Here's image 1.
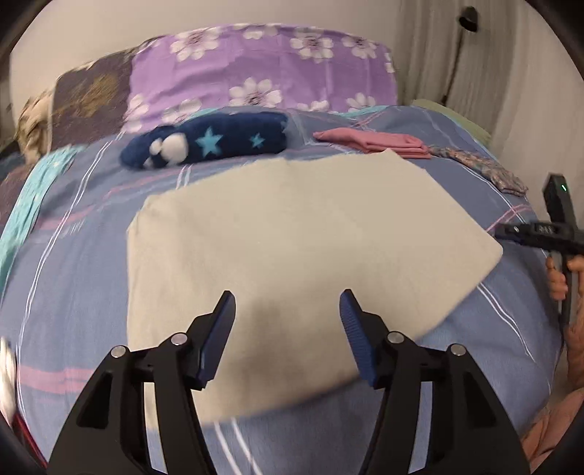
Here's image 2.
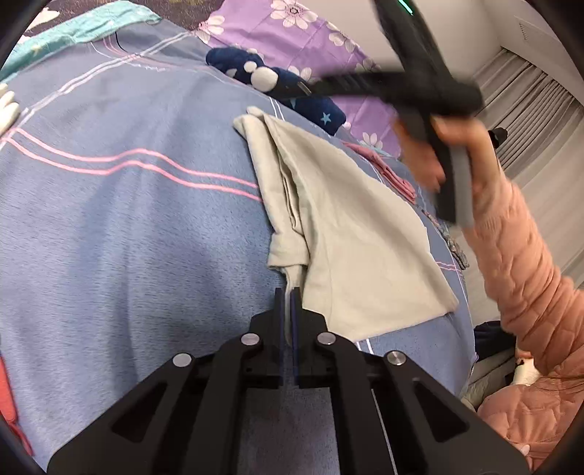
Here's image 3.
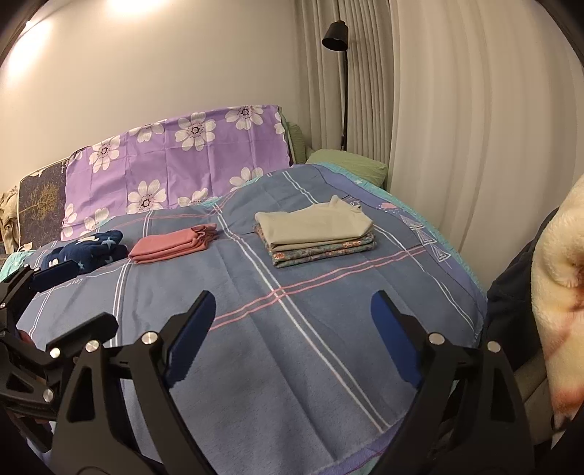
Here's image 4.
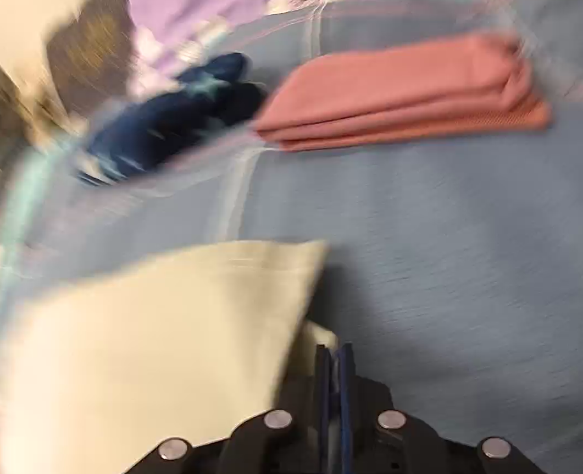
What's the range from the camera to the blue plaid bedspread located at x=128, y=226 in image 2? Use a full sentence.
The blue plaid bedspread located at x=128, y=226 in image 2 is at a depth of 9.9 cm.
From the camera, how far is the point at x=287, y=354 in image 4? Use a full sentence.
The camera's distance to the point at x=287, y=354 in image 4 comes out to 14.1 cm.
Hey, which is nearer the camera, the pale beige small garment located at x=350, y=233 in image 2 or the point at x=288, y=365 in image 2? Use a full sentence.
Between the pale beige small garment located at x=350, y=233 in image 2 and the point at x=288, y=365 in image 2, the one closer to the camera is the point at x=288, y=365 in image 2.
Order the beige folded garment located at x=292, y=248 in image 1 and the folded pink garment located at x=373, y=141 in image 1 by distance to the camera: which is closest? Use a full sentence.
When the beige folded garment located at x=292, y=248 in image 1 and the folded pink garment located at x=373, y=141 in image 1 are compared by distance to the camera, the closer is the beige folded garment.
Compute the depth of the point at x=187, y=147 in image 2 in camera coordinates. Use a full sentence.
In camera coordinates, the point at x=187, y=147 in image 2 has a depth of 16.1 cm.
